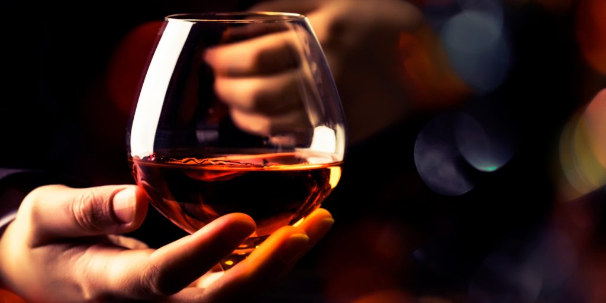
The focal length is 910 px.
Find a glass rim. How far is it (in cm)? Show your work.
Pixel: (238, 14)
Endpoints: (164, 18), (306, 16)
Size in the image = sqrt((306 - 164)^2 + (18 - 16)^2) = 142 px
Real size: about 6.3 cm
Distance from the camera = focal length * real size / size in the image = 910 * 6.3 / 142 = 40.4 cm
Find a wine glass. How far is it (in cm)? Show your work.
Pixel: (237, 123)
Endpoints: (235, 263), (239, 14)
Size in the image = sqrt((239 - 235)^2 + (263 - 14)^2) = 249 px
Real size: about 10.7 cm
Distance from the camera = focal length * real size / size in the image = 910 * 10.7 / 249 = 39.1 cm
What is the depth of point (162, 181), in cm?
38.4
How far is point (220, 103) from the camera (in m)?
0.400
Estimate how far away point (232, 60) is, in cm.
38.6
